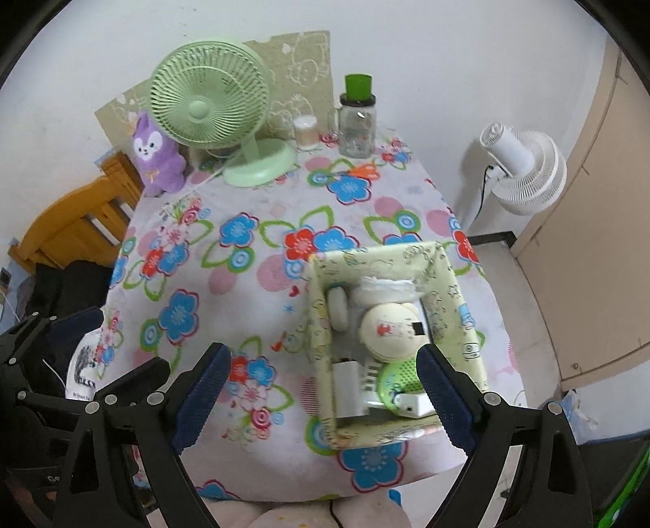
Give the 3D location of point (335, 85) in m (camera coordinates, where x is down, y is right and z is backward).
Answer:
(-0.457, 0.030, -0.462)

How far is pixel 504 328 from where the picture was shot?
0.989 feet

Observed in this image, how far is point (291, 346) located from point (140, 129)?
1.940 feet

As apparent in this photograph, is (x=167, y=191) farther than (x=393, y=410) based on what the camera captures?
Yes

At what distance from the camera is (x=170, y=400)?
68 mm

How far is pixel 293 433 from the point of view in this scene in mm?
264

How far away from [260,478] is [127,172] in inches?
29.09

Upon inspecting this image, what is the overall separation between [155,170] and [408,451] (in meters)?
0.71

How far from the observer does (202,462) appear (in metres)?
0.24

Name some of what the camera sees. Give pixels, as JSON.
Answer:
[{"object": "white cloth", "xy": [83, 372]}]

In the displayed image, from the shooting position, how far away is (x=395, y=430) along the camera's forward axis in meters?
0.18

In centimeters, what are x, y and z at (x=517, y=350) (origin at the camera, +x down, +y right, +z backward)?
(36.3, 97.3, -93.0)

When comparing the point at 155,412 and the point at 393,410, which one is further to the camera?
the point at 393,410

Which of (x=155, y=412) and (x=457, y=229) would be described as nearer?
(x=155, y=412)

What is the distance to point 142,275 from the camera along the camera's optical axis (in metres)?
0.40

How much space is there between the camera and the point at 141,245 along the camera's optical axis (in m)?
0.44

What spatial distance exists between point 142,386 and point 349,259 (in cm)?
22.8

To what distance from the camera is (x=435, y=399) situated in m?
0.09
